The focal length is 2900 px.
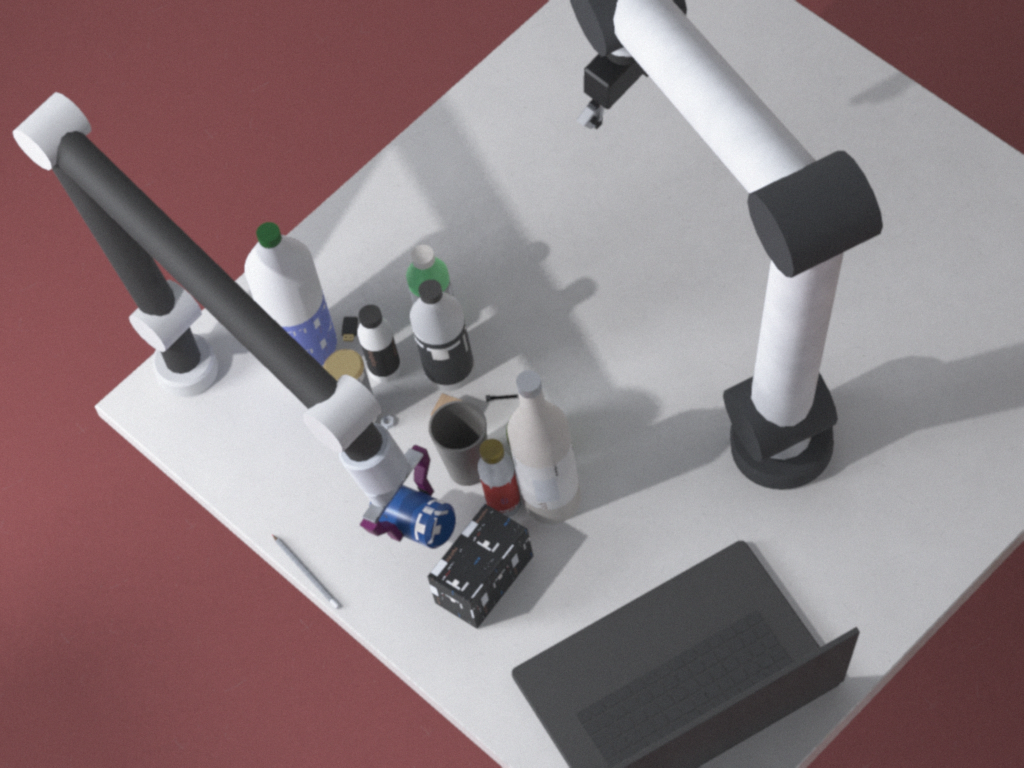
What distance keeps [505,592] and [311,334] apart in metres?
0.425

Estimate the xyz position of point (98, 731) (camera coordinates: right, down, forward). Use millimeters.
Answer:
(-617, 518, 4322)

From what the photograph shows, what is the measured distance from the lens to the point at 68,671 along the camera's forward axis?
4378 mm

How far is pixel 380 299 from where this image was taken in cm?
393.4

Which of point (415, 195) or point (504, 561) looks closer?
point (504, 561)

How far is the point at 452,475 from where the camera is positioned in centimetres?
375.5

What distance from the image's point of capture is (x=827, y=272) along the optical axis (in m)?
3.178

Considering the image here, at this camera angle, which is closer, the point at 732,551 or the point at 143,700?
the point at 732,551

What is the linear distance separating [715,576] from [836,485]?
20.4 centimetres

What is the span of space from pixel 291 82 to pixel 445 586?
1518 millimetres

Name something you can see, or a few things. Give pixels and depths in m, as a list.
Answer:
- bottle (498, 478): 3.655 m
- plug (349, 328): 3.906 m

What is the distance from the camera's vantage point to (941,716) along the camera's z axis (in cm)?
418.9

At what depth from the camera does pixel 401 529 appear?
363.9 centimetres

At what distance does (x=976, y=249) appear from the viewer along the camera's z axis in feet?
12.703

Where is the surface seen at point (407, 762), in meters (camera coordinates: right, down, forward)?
(-0.153, 0.554, 4.243)

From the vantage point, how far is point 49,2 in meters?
5.039

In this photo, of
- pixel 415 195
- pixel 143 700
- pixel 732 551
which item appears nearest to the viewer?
pixel 732 551

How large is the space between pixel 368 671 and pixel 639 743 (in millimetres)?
858
